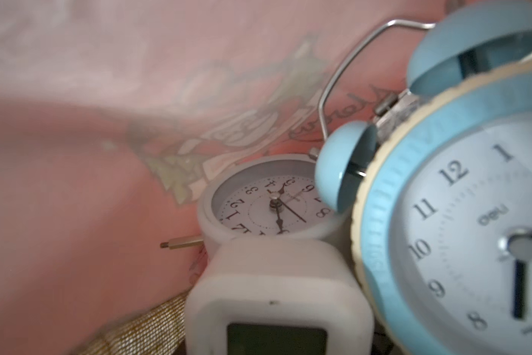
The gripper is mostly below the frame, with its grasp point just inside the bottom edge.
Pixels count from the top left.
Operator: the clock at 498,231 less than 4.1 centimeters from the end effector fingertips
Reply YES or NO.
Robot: NO
